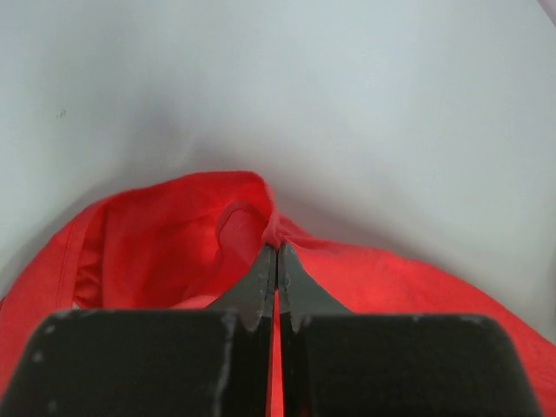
**Question:** Pixel (x=63, y=56) vs pixel (x=474, y=245), which is nearer the lens?
**Answer:** pixel (x=63, y=56)

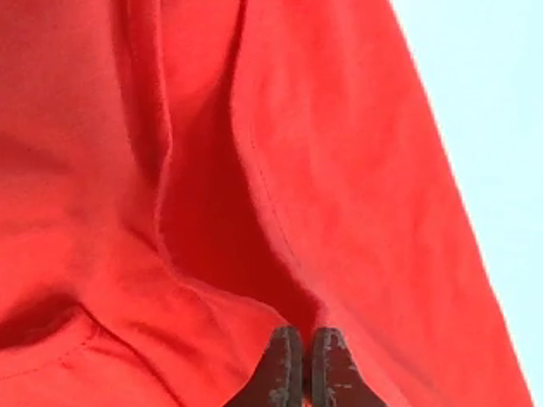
**Question:** Pixel (x=219, y=100) vs pixel (x=347, y=87), which is nearer the lens?
**Answer:** pixel (x=219, y=100)

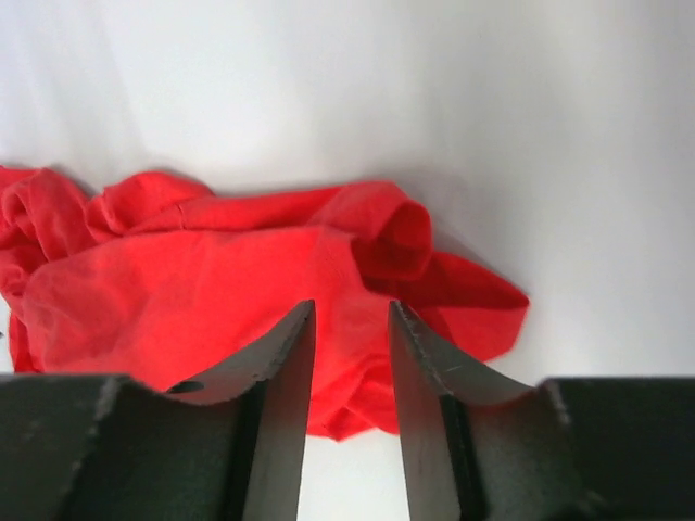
**Question:** Pixel (x=387, y=457) vs pixel (x=677, y=316), which is nearer the lens?
**Answer:** pixel (x=677, y=316)

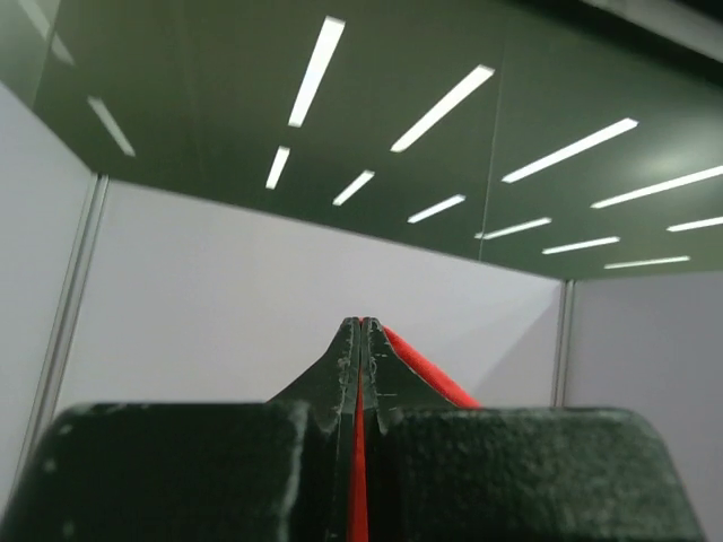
**Question:** Pixel (x=136, y=346) vs pixel (x=264, y=189), which is nearer the lens?
**Answer:** pixel (x=136, y=346)

